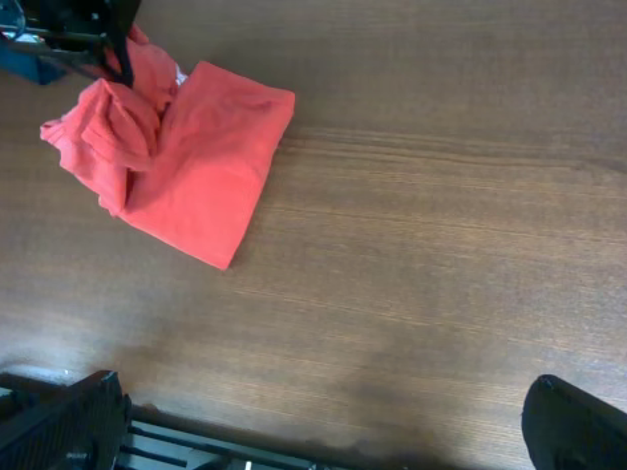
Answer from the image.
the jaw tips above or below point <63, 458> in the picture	above
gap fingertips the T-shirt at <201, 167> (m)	0.435
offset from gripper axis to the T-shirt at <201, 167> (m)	0.141 left; 0.060 down
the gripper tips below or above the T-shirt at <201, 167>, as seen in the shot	below
